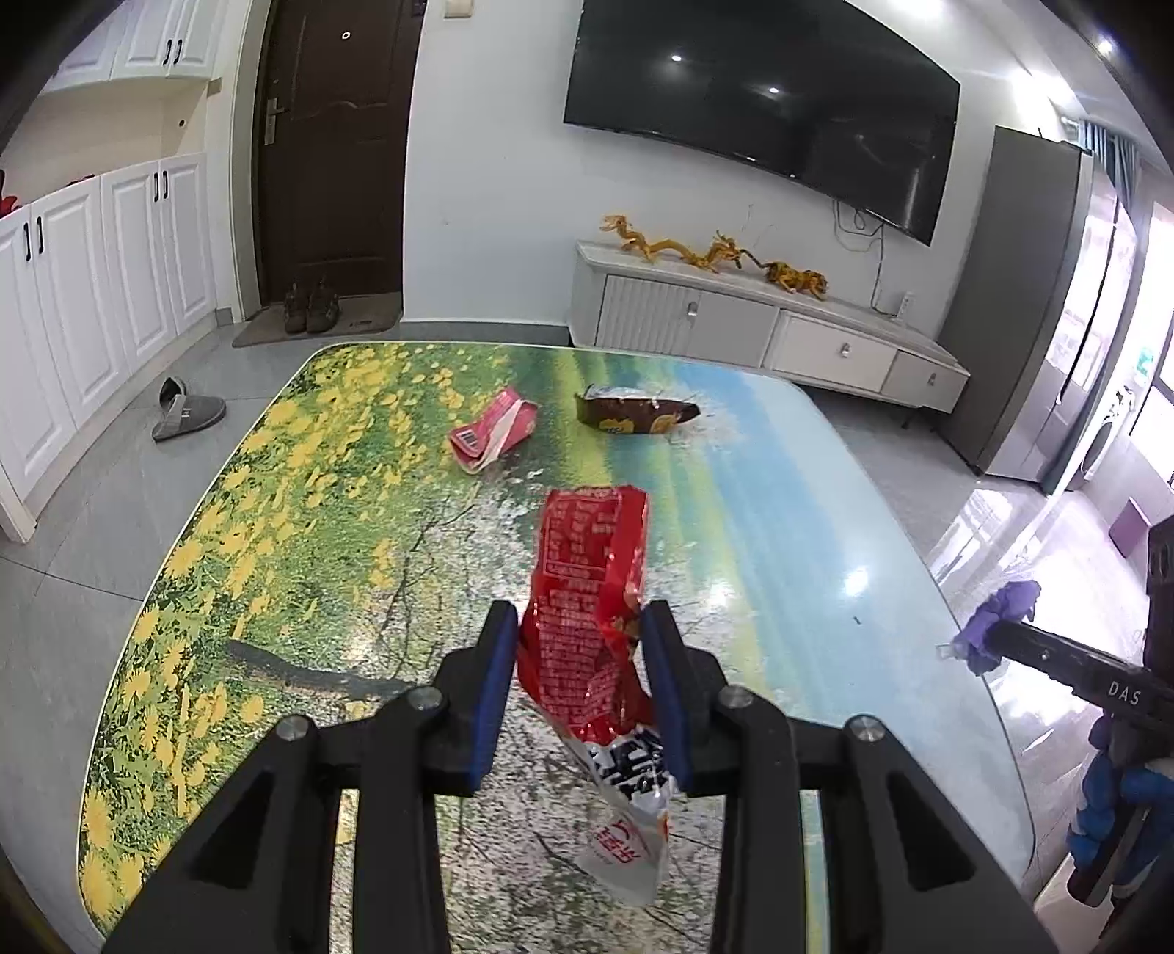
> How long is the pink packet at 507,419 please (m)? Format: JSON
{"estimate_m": 0.070}
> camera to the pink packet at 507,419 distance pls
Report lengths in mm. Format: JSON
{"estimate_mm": 318}
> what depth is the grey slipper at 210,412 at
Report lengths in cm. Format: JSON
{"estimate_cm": 103.0}
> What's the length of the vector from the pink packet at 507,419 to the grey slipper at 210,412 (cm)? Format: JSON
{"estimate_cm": 132.4}
